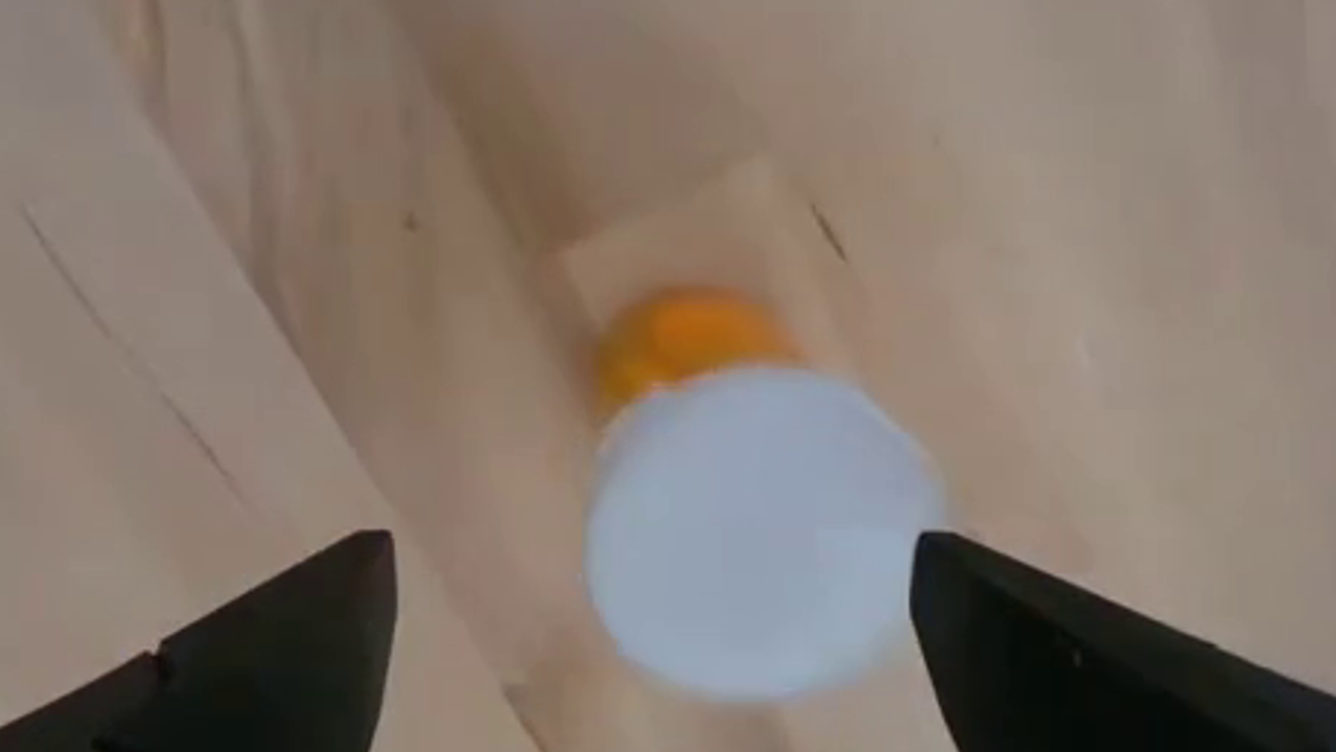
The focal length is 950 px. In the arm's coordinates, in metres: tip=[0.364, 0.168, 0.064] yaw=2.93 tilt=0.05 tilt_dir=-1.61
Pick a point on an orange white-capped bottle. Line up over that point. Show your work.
Orange white-capped bottle: pixel (767, 487)
Spot straight below the gripper: (662, 549)
Gap right in the image ≈ 0.013 m
Gap up in the image ≈ 0.008 m
Image right, in the arm's axes = (cos(yaw), sin(yaw)) = (cos(2.93), sin(2.93)) = (-0.978, 0.210)
Image up, in the arm's axes = (-sin(yaw), cos(yaw)) = (-0.210, -0.978)
Move = gap right × image right + gap up × image up = 0.013 × (-0.978, 0.210) + 0.008 × (-0.210, -0.978) = (-0.014, -0.005) m
New position = tip + move = (0.364, 0.168) + (-0.014, -0.005) = (0.350, 0.163) m
Length of the move = √((-0.014)² + (-0.005)²) = 0.015 m
Lined up to begin with (within 0.02 m)? 0.015 < 0.02, so yes
